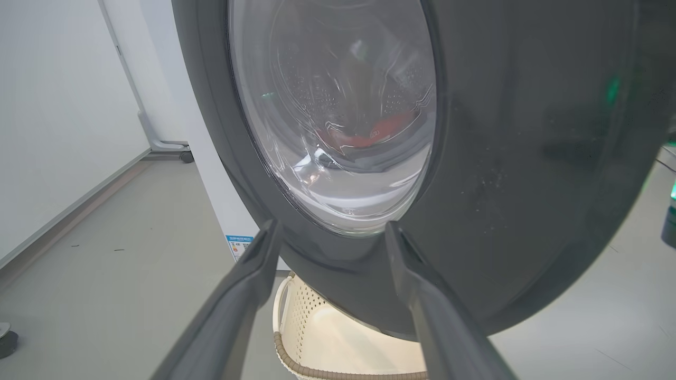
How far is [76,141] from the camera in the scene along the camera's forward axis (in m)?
0.813

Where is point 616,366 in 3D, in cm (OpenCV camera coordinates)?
(52.8, 31.2, 45.5)

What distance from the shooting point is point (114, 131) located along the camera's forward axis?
96.0cm

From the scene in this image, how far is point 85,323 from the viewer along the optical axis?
0.547 metres

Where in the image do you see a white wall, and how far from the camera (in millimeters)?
(52, 105), 727 millimeters

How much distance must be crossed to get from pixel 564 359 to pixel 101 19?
163.5 centimetres

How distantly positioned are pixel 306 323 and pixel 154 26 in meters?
0.558

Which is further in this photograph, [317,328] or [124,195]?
[124,195]

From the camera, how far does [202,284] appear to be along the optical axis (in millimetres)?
635

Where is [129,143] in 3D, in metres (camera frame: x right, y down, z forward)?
(-0.867, -0.246, 1.042)

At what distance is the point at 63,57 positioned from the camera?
2.437 feet

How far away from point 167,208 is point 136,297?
15.14 inches

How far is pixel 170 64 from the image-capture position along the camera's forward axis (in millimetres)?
380

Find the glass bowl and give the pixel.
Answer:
(338,105)

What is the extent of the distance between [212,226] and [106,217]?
408mm

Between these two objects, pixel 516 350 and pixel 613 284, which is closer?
pixel 516 350

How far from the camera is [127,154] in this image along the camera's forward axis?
40.73 inches

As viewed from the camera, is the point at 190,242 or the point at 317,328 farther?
the point at 190,242

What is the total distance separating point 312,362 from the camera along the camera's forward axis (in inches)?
18.65
